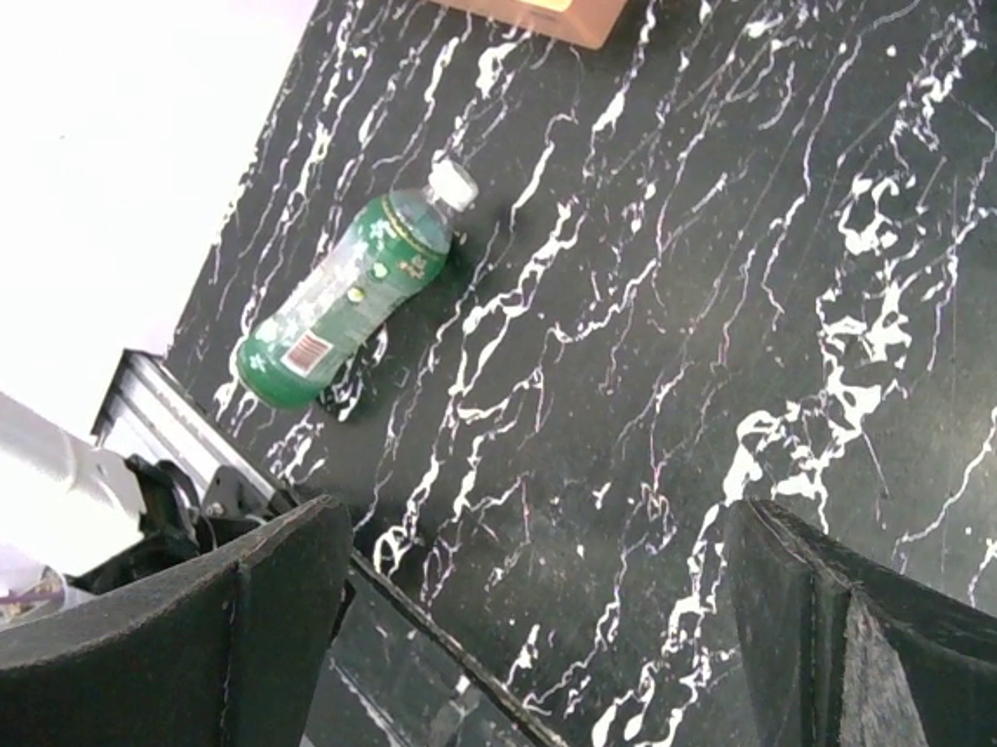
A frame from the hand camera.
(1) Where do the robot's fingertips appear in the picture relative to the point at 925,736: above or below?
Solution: Above.
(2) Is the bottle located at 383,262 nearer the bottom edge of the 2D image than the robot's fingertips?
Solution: No.
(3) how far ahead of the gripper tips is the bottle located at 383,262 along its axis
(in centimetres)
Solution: 31.7 centimetres.
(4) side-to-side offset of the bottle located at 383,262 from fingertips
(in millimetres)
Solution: Left: 112 millimetres.
